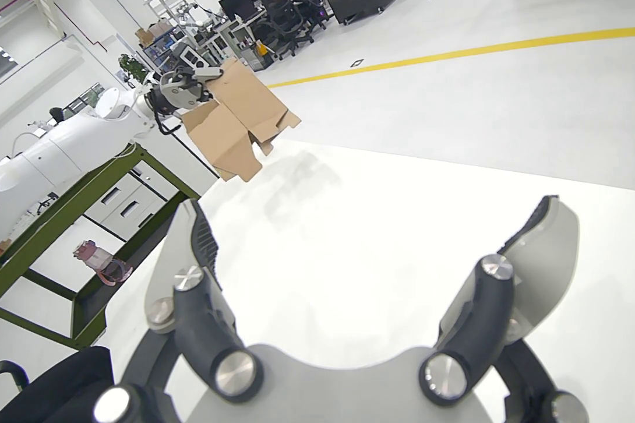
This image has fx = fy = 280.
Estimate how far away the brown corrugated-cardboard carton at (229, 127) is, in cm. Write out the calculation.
Real span ≈ 15.7 cm
Edge pixels: (203, 154), (269, 89)
Apparent span = √((269 - 203)² + (154 - 89)²) = 93 px
Depth = focal length · real span / apparent span = 280 · 15.7 / 93 = 47.3 cm
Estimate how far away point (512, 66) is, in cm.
154.9
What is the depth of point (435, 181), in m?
0.41
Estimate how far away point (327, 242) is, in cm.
42.9
